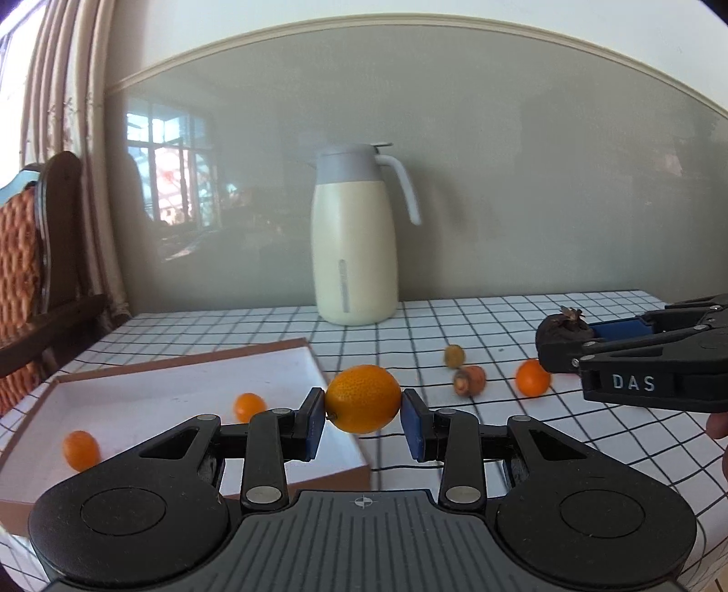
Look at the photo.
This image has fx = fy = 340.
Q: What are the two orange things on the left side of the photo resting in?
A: The shallow white box
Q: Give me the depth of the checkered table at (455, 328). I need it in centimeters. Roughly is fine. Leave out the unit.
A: 50
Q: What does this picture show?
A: A gripper holds a round orange object above a white tiled table with a shallow brown-edged box, a cream jug and several small fruit-like items, while another gripper reaches in from the right.
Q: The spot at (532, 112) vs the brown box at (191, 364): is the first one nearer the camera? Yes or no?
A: no
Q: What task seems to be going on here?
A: Fruit-like items seem to be getting picked up from the table and put in the box.
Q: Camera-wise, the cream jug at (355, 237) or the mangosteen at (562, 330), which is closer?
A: mangosteen
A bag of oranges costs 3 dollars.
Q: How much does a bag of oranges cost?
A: A bag of oranges costs 3 dollars.
